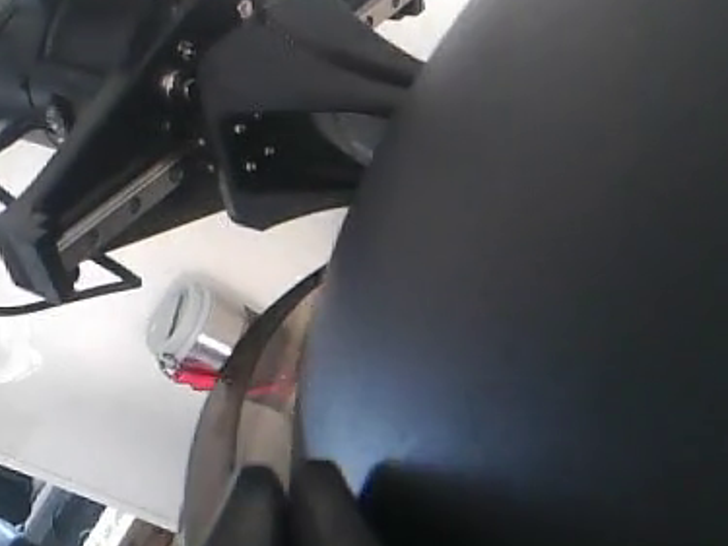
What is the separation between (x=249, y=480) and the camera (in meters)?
0.110

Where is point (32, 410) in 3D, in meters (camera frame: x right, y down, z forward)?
(-0.292, 0.121, 0.823)

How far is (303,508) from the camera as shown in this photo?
0.102 m

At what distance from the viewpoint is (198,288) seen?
2.655 ft

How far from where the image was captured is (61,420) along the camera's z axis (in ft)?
2.751

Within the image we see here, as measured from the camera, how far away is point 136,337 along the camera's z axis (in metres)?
0.853

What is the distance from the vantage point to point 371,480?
0.121 m

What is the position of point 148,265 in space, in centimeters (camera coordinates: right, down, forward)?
(-18.9, -0.7, 82.9)

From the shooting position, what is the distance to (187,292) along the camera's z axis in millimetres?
813

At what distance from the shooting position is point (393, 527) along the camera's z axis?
0.381 feet

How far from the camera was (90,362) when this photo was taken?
0.839m

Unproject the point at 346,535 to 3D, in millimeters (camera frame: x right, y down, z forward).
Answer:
(-2, 26, 96)
